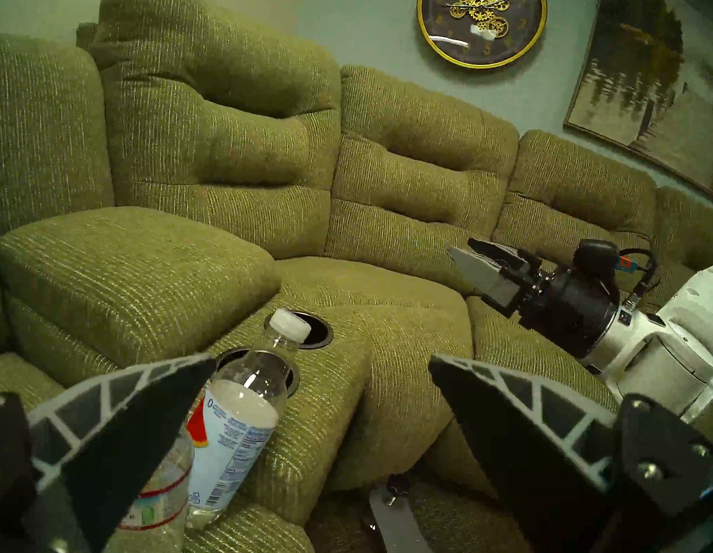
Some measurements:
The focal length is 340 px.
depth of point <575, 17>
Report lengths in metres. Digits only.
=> 1.285
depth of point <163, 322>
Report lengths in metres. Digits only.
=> 0.336
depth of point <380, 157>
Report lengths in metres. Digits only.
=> 1.128
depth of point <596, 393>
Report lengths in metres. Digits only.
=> 0.757
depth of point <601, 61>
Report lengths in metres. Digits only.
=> 1.309
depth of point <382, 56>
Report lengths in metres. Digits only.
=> 1.577
